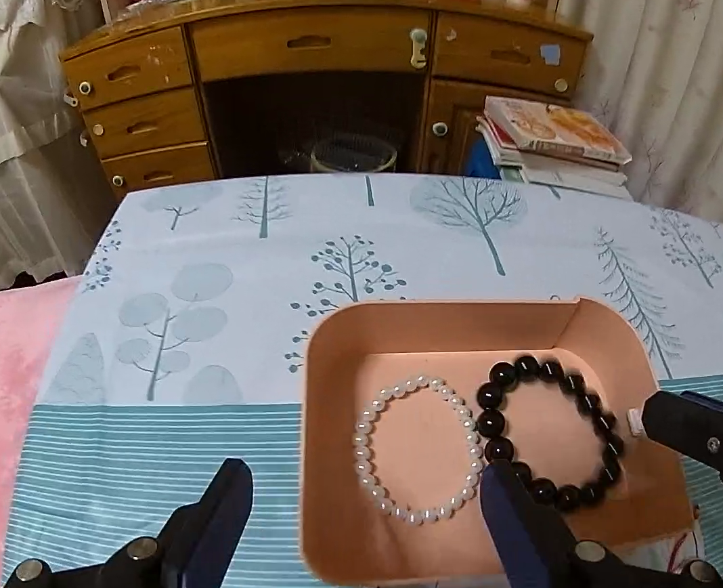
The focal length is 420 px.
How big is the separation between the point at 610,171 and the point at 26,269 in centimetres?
163.5

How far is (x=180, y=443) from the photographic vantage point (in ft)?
0.657

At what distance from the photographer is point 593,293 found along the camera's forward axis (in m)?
0.272

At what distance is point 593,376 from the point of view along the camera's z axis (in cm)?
21.9

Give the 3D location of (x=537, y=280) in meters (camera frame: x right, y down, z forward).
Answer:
(0.124, -0.013, 0.277)

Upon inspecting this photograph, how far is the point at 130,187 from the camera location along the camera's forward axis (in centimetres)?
100.5

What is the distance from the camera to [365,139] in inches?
47.41

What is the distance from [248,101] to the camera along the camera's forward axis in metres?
1.043

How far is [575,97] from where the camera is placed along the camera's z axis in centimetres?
82.5

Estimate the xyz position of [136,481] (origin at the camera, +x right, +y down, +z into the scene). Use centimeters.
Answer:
(-12.3, 9.7, 18.4)

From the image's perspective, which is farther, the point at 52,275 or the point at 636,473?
the point at 52,275

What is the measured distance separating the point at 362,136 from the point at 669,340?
1.122 meters

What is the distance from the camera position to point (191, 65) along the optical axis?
2.519 feet

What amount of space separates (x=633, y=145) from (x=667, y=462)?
0.783 metres

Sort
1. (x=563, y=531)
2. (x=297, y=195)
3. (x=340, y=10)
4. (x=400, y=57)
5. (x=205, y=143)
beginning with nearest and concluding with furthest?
(x=563, y=531), (x=297, y=195), (x=340, y=10), (x=400, y=57), (x=205, y=143)

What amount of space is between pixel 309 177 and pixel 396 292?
0.479 ft

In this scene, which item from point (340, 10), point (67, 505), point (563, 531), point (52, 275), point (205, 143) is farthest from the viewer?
point (52, 275)

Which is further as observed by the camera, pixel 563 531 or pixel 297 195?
pixel 297 195

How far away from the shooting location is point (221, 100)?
91.5 centimetres

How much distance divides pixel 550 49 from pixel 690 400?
89.0 centimetres

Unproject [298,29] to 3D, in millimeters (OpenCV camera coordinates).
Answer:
(-126, -552, 728)

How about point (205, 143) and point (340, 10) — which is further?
point (205, 143)

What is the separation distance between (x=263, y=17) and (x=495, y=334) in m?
0.814
